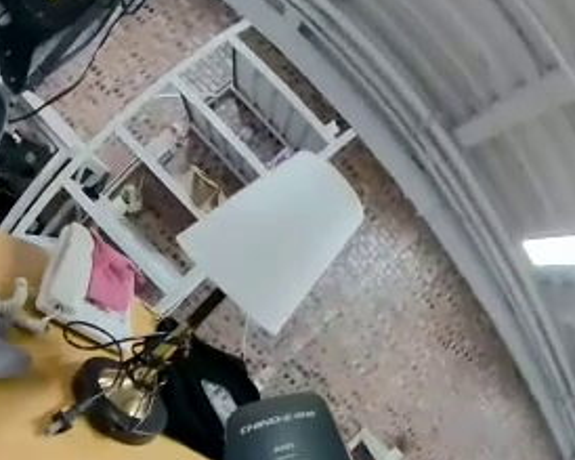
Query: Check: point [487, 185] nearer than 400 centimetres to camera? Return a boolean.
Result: True
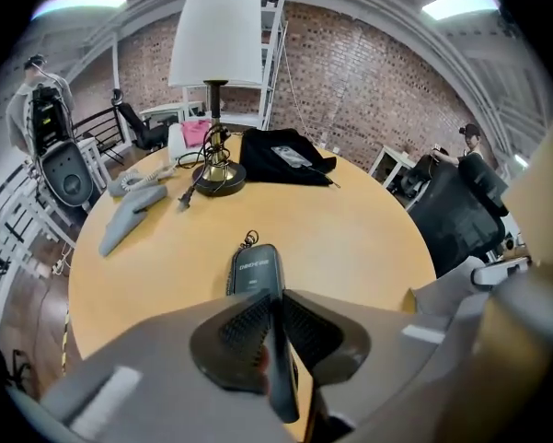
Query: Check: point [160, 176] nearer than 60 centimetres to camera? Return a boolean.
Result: True
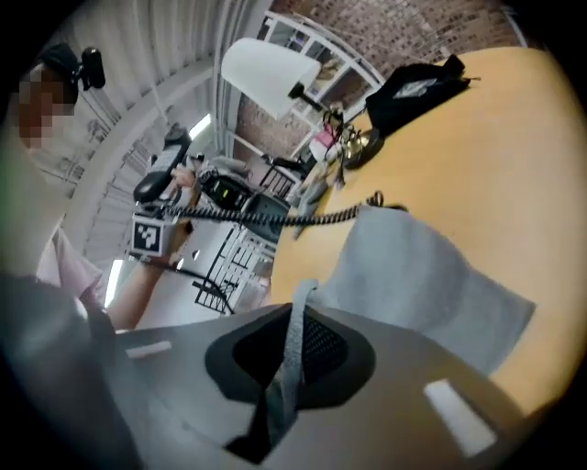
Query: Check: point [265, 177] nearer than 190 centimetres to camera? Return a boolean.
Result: False
